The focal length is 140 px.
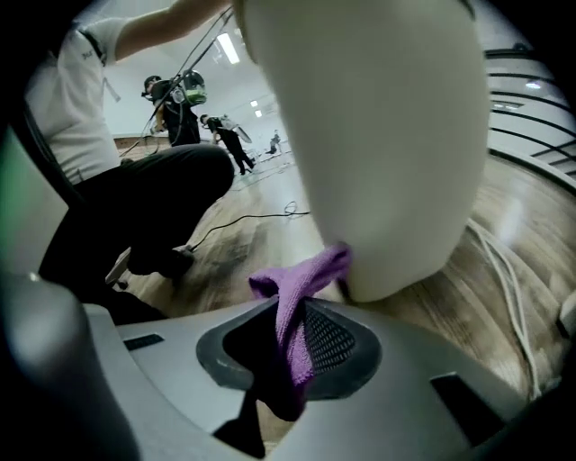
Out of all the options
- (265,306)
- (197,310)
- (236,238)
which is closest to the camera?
(265,306)

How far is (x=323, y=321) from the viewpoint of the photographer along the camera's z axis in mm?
75

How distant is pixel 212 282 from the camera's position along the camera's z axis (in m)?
0.31

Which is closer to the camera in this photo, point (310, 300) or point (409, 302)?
point (310, 300)

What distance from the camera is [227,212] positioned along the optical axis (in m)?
0.80

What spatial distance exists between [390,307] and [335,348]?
0.16 m

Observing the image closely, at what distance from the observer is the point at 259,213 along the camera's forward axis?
591 millimetres

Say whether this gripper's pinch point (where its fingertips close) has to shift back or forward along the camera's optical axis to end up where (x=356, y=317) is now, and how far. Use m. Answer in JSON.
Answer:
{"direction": "back", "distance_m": 0.040}

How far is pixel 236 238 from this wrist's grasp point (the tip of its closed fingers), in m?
0.41

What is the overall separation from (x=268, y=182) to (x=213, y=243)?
0.83 metres

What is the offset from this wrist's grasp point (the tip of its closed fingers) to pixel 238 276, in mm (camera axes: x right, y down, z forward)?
(-119, 54, 198)

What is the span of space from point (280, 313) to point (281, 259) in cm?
21.8

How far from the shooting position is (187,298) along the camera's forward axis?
289 mm

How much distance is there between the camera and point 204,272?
0.36 m

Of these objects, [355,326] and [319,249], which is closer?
[355,326]

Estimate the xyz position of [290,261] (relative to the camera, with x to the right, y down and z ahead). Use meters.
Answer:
(-0.001, 0.064, 0.291)

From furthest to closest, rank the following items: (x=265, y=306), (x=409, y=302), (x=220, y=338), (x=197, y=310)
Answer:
(x=197, y=310), (x=409, y=302), (x=265, y=306), (x=220, y=338)

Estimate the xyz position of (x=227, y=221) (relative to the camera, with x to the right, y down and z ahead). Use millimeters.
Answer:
(-326, -56, 660)

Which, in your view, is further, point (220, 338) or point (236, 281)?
point (236, 281)

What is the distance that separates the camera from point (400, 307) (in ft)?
0.49

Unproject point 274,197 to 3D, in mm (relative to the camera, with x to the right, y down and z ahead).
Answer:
(-90, -187, 721)

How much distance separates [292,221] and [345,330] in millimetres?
386

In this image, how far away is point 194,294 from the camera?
293 mm

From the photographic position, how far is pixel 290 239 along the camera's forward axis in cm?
36.0

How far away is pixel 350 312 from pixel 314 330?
30mm

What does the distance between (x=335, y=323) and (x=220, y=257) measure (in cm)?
41.5

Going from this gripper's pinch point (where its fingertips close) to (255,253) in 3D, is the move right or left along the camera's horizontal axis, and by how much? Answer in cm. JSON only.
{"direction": "left", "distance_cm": 8.8}
